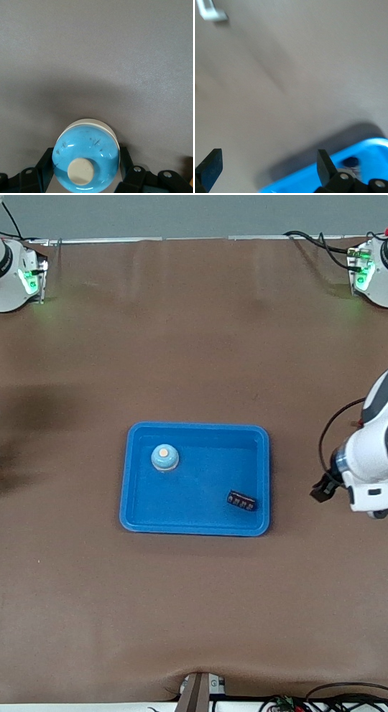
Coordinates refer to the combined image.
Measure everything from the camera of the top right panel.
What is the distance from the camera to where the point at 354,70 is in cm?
24.8

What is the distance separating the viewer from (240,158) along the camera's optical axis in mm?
308

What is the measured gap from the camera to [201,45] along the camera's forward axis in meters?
0.248

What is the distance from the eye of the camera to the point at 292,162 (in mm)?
303

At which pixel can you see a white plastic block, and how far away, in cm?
[210,8], 22.1 cm

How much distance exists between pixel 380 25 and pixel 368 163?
22.4cm

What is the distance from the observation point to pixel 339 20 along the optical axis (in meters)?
0.229

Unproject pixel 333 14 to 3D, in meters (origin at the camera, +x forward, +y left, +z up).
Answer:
(0.227, -0.057, 0.114)

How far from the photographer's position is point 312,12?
0.228 meters

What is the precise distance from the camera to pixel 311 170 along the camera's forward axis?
0.867 ft

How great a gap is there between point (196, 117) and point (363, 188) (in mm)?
289

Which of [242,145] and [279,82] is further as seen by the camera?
[242,145]

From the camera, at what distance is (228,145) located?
11.85 inches

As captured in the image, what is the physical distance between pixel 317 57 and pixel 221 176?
0.306 m

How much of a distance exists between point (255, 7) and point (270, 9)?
0.073 feet

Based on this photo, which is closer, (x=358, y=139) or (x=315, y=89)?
(x=315, y=89)

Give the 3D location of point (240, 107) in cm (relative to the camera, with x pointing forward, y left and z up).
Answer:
(27.6, 8.9, -1.8)

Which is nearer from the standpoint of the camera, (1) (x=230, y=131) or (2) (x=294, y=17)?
(2) (x=294, y=17)
